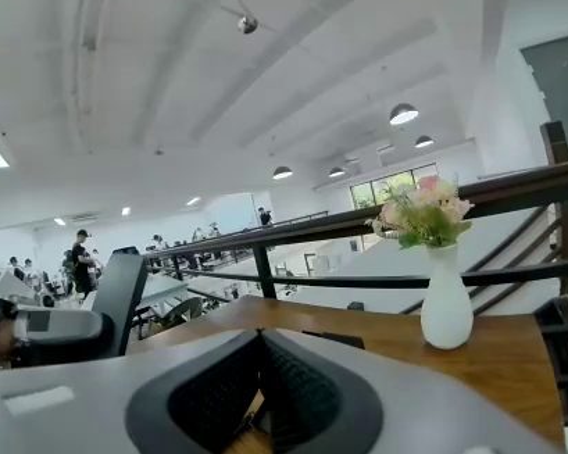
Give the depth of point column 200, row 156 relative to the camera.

about 511 cm

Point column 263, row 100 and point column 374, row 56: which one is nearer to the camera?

point column 374, row 56

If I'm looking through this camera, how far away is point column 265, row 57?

about 305 cm

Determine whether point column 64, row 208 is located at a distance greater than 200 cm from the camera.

yes

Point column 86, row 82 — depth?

about 192 cm

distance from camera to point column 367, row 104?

about 457 cm

